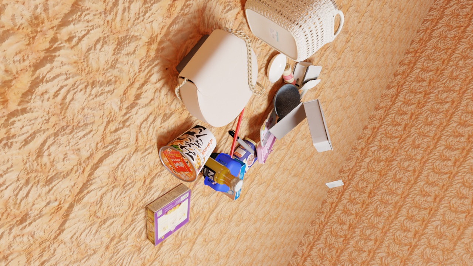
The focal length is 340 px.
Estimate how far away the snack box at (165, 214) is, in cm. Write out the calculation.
Opposite edges: (146, 229), (190, 197)
Real size across the line of sight ≈ 16.6 cm
Apparent size = √((190 - 146)² + (229 - 197)²) = 54 px
Distance = focal length × real size / apparent size = 340 × 16.6 / 54 = 104.5 cm
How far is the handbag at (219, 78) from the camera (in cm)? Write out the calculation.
Opposite edges: (182, 102), (249, 39)
Real size across the line of sight ≈ 22.2 cm
Apparent size = √((249 - 182)² + (102 - 39)²) = 92 px
Distance = focal length × real size / apparent size = 340 × 22.2 / 92 = 82.0 cm
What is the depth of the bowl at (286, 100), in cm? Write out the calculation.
Opposite edges: (274, 110), (298, 89)
Real size across the line of sight ≈ 11.9 cm
Apparent size = √((298 - 274)² + (110 - 89)²) = 32 px
Distance = focal length × real size / apparent size = 340 × 11.9 / 32 = 126.4 cm
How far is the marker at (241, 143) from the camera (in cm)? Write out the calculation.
Opposite edges: (229, 130), (254, 153)
Real size across the line of sight ≈ 11.7 cm
Apparent size = √((254 - 229)² + (153 - 130)²) = 34 px
Distance = focal length × real size / apparent size = 340 × 11.7 / 34 = 117.0 cm
